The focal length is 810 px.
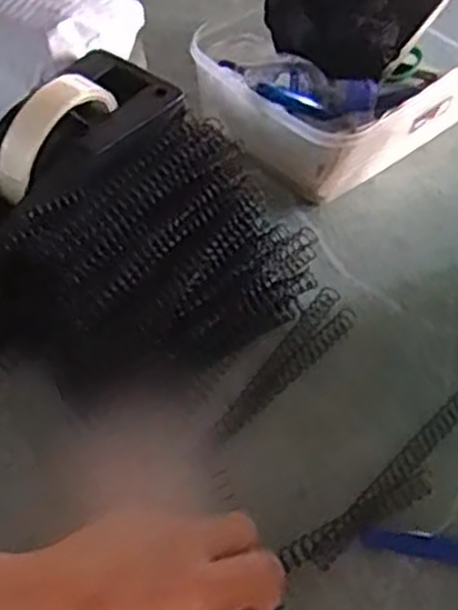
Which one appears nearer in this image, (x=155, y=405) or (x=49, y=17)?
(x=155, y=405)

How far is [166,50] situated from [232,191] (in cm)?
24.9

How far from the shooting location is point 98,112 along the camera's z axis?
1.568 ft

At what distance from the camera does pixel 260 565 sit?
34.0 centimetres

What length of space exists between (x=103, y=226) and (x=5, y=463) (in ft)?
0.462

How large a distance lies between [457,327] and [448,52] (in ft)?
0.899

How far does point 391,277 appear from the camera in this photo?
0.542 metres

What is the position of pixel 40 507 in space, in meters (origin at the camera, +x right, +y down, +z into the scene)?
(-0.099, 0.106, 0.418)

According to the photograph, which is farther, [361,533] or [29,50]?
[29,50]

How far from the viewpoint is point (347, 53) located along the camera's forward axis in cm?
60.1

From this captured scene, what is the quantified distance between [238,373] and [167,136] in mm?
155

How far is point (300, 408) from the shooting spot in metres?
0.469

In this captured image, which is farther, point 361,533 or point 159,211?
point 159,211

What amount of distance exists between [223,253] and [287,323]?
0.192ft

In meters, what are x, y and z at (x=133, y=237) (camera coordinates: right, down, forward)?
(-0.054, -0.038, 0.450)

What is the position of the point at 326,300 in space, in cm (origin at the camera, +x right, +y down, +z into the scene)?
(6.1, -0.3, 51.6)

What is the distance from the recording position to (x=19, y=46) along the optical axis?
0.544 m

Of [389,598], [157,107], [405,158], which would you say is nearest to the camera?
[389,598]

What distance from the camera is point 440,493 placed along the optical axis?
43.9 centimetres

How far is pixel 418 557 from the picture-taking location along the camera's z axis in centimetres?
41.7

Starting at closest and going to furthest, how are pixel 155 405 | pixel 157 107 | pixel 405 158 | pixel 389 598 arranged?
1. pixel 389 598
2. pixel 155 405
3. pixel 157 107
4. pixel 405 158

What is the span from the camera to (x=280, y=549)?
0.409m

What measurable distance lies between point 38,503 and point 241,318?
0.159 meters
